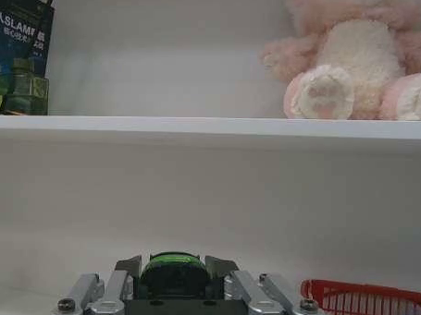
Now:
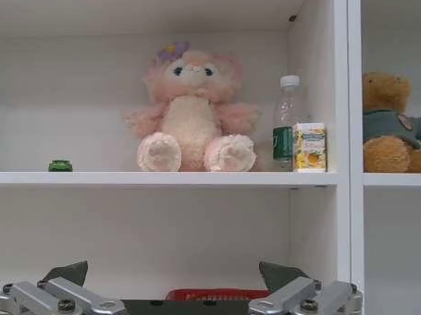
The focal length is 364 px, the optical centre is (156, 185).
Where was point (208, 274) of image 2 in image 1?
[355, 265]
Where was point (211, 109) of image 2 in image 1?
[392, 38]
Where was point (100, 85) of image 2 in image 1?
[225, 19]
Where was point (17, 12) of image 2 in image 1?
out of view
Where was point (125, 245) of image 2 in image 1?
[246, 218]
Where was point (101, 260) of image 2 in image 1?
[215, 233]
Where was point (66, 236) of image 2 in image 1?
[175, 203]
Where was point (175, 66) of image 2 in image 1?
out of view
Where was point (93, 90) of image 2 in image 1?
[217, 26]
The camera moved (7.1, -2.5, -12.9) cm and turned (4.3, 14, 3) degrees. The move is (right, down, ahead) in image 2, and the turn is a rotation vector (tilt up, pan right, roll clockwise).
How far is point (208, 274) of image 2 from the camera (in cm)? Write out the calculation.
Same point in image 1: (355, 265)
Lens distortion: small
Without the rotation = (355, 265) rotated by (-4.3, -14, -3) degrees = (258, 278)
Disparity in x = 258 − 208 = 50 px
Pixels from centre = 258 − 156 = 102 px
Depth = (focal length × move right − pixels from centre × move ahead) ÷ disparity = (364 × 7.1 − 102 × (-12.9)) ÷ 50 = (2584.4 − (-1315.8)) ÷ 50 = 3900.2 ÷ 50 = 78.0 cm
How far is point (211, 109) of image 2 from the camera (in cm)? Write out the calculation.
Same point in image 1: (392, 38)
Lens distortion: small
Without the rotation = (392, 38) rotated by (-4.3, -14, -3) degrees = (271, 75)
Disparity in x = 271 − 211 = 60 px
Pixels from centre = 271 − 156 = 115 px
Depth = (focal length × move right − pixels from centre × move ahead) ÷ disparity = (364 × 7.1 − 115 × (-12.9)) ÷ 60 = (2584.4 − (-1483.5)) ÷ 60 = 4067.9 ÷ 60 = 67.8 cm
